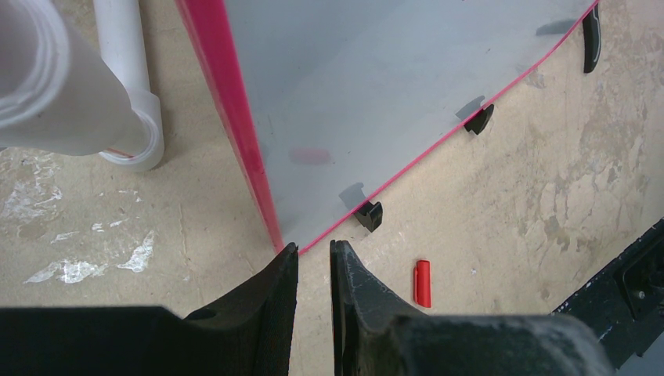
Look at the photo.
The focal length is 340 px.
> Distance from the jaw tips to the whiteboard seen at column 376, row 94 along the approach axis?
1.0 inches.
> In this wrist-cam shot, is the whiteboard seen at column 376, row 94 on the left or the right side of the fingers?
Right.
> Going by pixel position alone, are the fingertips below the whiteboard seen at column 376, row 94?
Yes.
